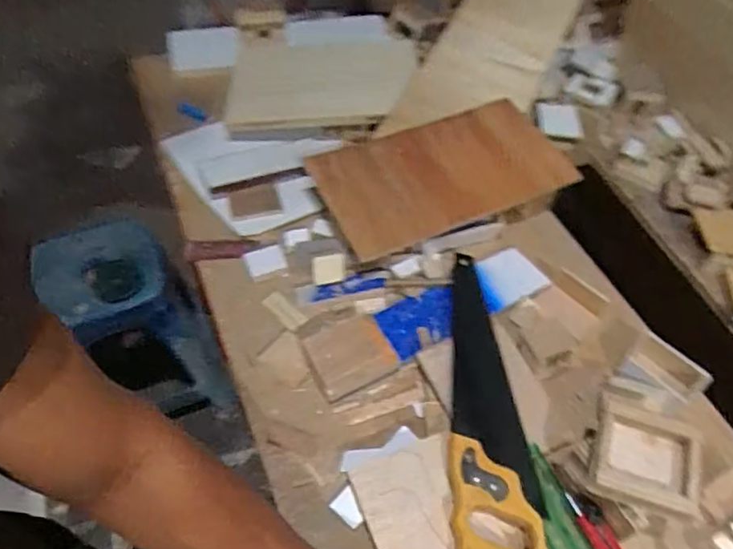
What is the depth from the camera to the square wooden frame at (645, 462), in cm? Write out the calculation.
Edges: (594, 442), (702, 467)
Real size across the view ~ 11.1 cm
Size in the image = sqrt((702 - 594)**2 + (467 - 442)**2) = 111 px
Focal length ~ 590 px
Distance from the camera = focal length * real size / size in the image = 590 * 11.1 / 111 = 59.0 cm
